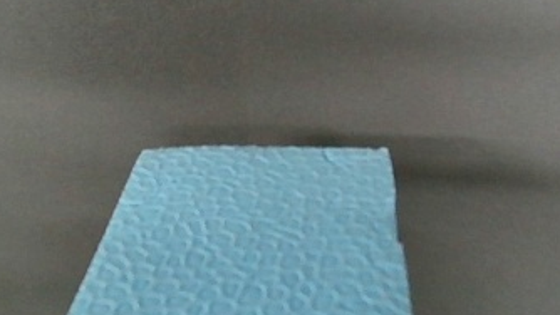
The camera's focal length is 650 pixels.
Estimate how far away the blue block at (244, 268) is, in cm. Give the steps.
Physical span ≈ 5.5 cm
Opposite edges: (91, 265), (404, 273)
Apparent span = √((404 - 91)² + (273 - 265)²) = 313 px
Distance from the camera = focal length · physical span / apparent span = 650 · 5.5 / 313 = 11.4 cm
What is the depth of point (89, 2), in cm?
18.5
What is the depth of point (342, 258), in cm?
11.5
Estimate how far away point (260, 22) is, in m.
0.178
